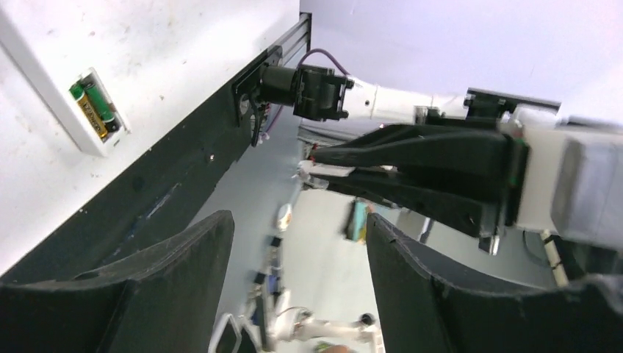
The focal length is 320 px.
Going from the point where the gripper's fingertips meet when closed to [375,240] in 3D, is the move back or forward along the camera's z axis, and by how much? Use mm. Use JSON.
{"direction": "back", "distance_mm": 23}

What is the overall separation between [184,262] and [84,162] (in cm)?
20.7

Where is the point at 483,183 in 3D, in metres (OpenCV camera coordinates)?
(0.103, 0.002, 0.187)

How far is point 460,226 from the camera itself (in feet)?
0.624

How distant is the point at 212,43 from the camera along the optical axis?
1.242 ft

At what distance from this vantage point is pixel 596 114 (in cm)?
77.1

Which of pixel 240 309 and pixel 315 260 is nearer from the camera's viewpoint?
pixel 240 309

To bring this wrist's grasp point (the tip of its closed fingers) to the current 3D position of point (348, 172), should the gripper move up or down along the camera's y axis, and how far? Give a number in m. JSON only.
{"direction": "up", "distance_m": 0.023}

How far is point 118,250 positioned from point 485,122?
32.3 cm

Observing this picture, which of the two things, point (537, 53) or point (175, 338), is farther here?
point (537, 53)

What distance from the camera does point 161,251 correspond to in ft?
0.309

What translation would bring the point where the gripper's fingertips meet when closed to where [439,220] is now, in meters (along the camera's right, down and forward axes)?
(0.086, 0.008, 0.048)

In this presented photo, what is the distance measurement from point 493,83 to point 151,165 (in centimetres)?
77.6

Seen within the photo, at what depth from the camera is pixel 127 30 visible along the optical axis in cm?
25.5

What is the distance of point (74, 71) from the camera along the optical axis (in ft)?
0.647

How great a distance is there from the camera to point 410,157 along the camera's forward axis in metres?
0.202

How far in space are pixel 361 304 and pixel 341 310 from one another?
0.567 feet

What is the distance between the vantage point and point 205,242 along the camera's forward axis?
11.1cm

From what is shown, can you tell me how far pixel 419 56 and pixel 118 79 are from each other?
2.182 ft

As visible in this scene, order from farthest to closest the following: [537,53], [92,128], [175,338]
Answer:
1. [537,53]
2. [92,128]
3. [175,338]

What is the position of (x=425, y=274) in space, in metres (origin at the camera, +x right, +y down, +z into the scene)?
(0.028, 0.023, 0.077)

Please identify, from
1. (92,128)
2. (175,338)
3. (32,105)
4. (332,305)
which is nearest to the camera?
(175,338)

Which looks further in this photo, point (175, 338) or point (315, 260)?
point (315, 260)

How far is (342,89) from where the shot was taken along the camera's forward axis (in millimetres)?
480

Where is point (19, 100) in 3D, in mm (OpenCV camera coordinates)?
(-175, -48, 190)

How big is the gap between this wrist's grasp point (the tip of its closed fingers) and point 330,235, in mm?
2740

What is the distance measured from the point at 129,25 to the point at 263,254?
2.122 feet
